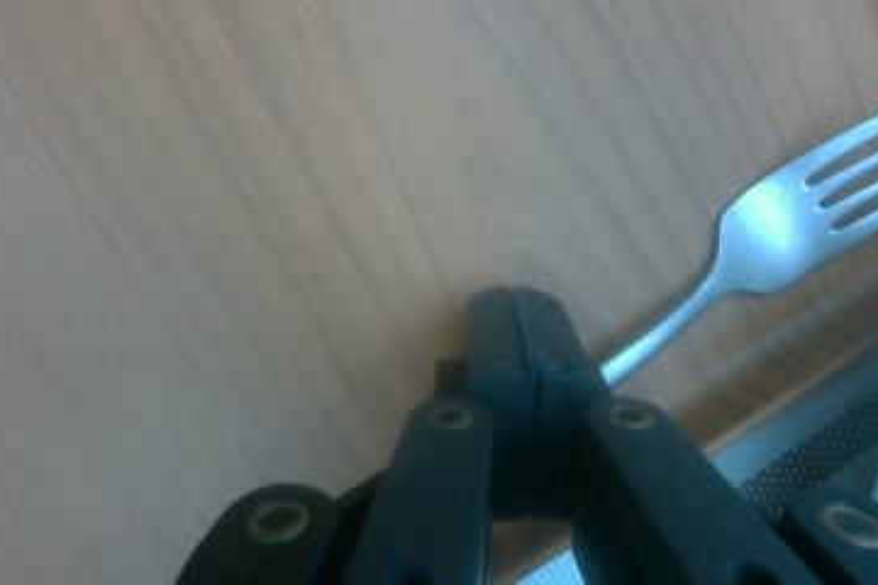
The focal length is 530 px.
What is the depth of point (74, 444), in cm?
10.5
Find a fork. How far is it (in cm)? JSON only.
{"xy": [788, 227], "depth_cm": 12.1}
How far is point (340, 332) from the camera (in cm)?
11.0
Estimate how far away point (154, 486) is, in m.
0.11
